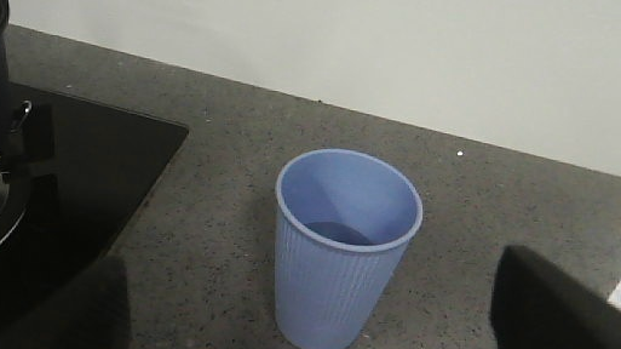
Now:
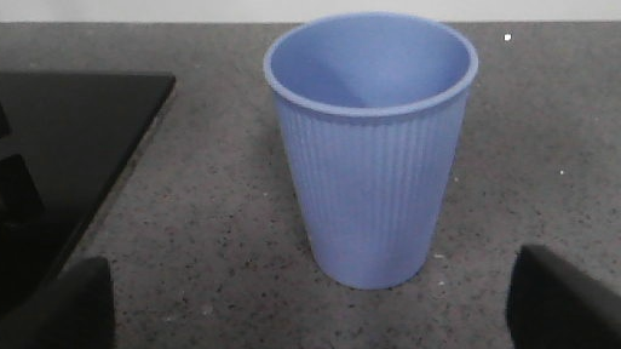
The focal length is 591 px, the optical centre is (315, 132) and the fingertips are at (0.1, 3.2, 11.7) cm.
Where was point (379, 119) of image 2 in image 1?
[348, 251]
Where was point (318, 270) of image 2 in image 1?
[277, 329]
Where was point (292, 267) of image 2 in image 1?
[257, 322]
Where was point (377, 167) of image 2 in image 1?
[338, 280]
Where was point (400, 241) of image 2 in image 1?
[341, 325]
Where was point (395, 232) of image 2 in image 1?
[340, 318]
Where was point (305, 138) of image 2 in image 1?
[294, 247]
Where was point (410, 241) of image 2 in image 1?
[349, 327]
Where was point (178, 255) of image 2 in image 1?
[173, 293]
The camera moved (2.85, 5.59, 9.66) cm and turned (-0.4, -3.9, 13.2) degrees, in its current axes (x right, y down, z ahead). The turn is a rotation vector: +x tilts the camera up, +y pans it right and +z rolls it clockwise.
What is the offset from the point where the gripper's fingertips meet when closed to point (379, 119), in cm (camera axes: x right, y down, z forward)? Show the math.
Match in image 1: (348, 251)
Lens distortion: small
Without the rotation = (348, 251) rotated by (0.4, 3.9, -13.2) degrees = (414, 232)
Parallax in y = 232 - 119 = 113 px
Pixels from centre = 232 - 132 = 100 px
Depth = (focal length * move down - pixels from centre * move ahead) / parallax = (591 * 5.59 - 100 * 9.66) / 113 = (3303.69 - 966) / 113 = 2337.69 / 113 = 20.7 cm
Right of the camera = (x - centre x) * depth / focal length = (379 - 315) * 20.7 / 591 = 2.2 cm
Down from the camera = (y - centre y) * depth / focal length = (119 - 132) * 20.7 / 591 = -0.5 cm
From the fingertips = (right, down, depth) - fingertips = (2.2, -0.5, 20.7) - (0.1, 3.2, 11.7) = (2.1, -3.7, 9.0) cm
Is that point where the fingertips would close? no
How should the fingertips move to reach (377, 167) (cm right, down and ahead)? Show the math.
Match in image 1: (338, 280)
Lens distortion: small
Without the rotation = (338, 280) rotated by (0.4, 3.9, -13.2) degrees = (411, 263)
Parallax in y = 263 - 167 = 96 px
Pixels from centre = 263 - 132 = 131 px
Depth = (focal length * move down - pixels from centre * move ahead) / parallax = (591 * 5.59 - 131 * 9.66) / 96 = (3303.69 - 1265.46) / 96 = 2038.23 / 96 = 21.2 cm
Right of the camera = (x - centre x) * depth / focal length = (377 - 315) * 21.2 / 591 = 2.2 cm
Down from the camera = (y - centre y) * depth / focal length = (167 - 132) * 21.2 / 591 = 1.3 cm
From the fingertips = (right, down, depth) - fingertips = (2.2, 1.3, 21.2) - (0.1, 3.2, 11.7) = (2.1, -1.9, 9.5) cm
Is that point where the fingertips would close? no
